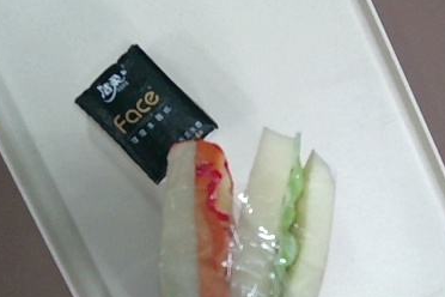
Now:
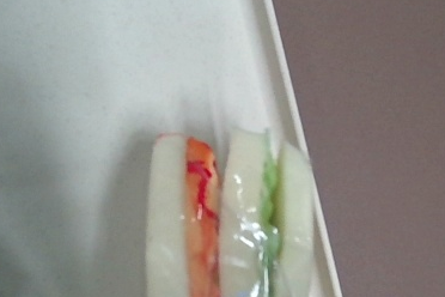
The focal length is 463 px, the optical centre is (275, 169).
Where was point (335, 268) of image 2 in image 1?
[392, 47]
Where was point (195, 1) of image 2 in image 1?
out of view
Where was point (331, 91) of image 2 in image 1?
out of view
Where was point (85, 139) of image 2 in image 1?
out of view
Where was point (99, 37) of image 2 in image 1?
out of view
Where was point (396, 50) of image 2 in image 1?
out of view
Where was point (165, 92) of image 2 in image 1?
out of view
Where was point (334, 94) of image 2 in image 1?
out of view
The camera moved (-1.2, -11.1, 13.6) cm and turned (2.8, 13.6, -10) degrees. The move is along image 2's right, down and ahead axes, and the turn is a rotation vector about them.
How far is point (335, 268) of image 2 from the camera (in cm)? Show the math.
Same point in image 1: (392, 47)
Lens distortion: small
Corrected for the turn = (392, 47) rotated by (-2.8, -13.6, 10) degrees = (296, 86)
Shift in y = 86 - 268 = -182 px
Pixels from centre = 86 - 169 = -83 px
Depth = (focal length * move down - pixels from centre * move ahead) / shift = (463 * (-11.1) - (-83) * 13.6) / (-182) = (-5139.3 - (-1128.8)) / (-182) = -4010.5 / (-182) = 22.0 cm
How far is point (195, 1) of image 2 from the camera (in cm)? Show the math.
Same point in image 1: out of view, so can't triangulate
Depth ~ 19.5 cm
